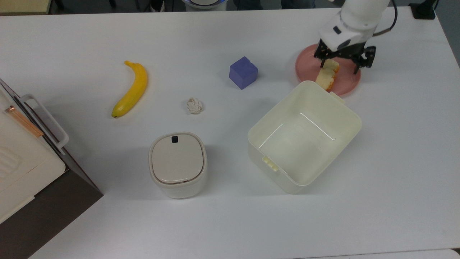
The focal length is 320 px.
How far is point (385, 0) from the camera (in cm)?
63.3
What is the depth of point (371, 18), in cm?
67.9
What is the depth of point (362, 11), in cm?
65.8
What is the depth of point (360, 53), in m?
0.822
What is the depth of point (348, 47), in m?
0.777
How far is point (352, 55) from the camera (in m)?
0.826
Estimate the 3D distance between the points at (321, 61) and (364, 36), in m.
0.184
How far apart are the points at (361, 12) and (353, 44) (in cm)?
11.4
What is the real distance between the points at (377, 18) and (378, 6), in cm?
5.2
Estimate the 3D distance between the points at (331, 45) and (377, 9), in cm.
11.9
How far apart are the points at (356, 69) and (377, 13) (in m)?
0.243
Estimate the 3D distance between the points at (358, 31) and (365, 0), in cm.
8.6
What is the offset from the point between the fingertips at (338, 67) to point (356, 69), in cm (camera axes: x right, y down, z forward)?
3.9, 1.2, -3.2
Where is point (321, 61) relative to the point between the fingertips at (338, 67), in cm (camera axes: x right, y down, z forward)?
-5.3, -1.5, -1.6
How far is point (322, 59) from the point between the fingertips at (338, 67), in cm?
6.0
